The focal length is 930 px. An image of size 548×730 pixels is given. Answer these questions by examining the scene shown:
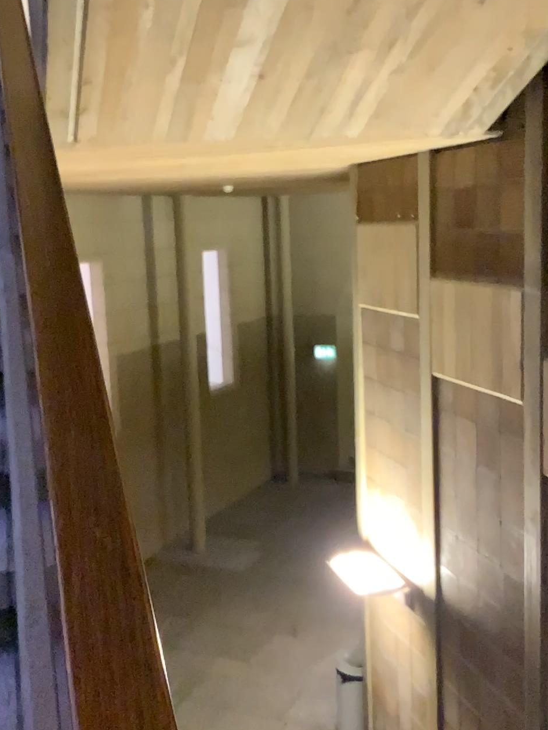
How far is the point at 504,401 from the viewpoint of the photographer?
16.1ft

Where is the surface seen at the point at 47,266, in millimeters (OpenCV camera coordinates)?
(-182, -79, 748)

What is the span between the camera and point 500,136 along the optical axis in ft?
15.4

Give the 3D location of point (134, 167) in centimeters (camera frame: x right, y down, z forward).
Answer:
(-74, -106, 495)

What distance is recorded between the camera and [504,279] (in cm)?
481

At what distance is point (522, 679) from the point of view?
5.02 m

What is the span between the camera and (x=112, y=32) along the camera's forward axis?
3421 mm

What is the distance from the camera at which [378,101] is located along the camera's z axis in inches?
172

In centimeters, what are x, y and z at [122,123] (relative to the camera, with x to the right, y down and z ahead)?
(-69, -110, 419)

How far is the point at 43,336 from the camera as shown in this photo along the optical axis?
2.26 ft

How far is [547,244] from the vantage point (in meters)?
4.45

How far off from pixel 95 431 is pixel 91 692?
17 centimetres

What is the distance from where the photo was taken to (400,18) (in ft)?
12.0

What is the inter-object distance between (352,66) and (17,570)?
10.1 feet
